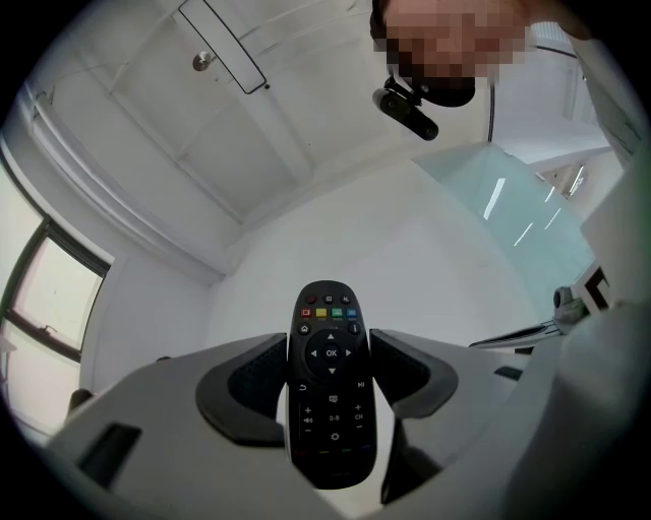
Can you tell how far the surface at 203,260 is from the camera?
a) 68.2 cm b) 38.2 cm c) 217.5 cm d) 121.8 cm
d
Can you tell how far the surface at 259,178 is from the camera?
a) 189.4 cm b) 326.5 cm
a
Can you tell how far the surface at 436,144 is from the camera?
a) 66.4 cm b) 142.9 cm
b
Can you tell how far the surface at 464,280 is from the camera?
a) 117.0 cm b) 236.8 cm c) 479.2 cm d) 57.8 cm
d
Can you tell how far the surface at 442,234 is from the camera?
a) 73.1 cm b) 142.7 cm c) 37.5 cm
a
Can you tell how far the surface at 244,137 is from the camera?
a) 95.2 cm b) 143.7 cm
b
